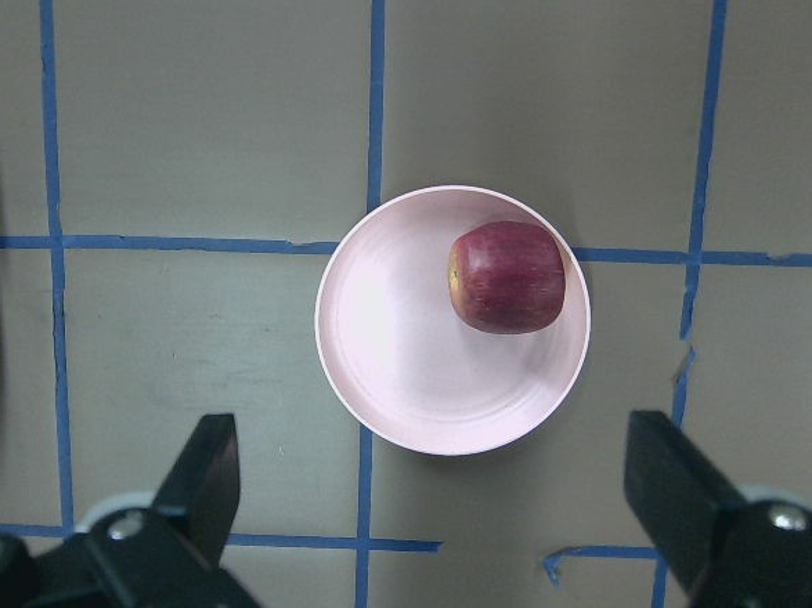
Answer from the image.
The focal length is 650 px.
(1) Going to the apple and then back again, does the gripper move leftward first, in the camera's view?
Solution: no
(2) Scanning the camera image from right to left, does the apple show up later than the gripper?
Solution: no
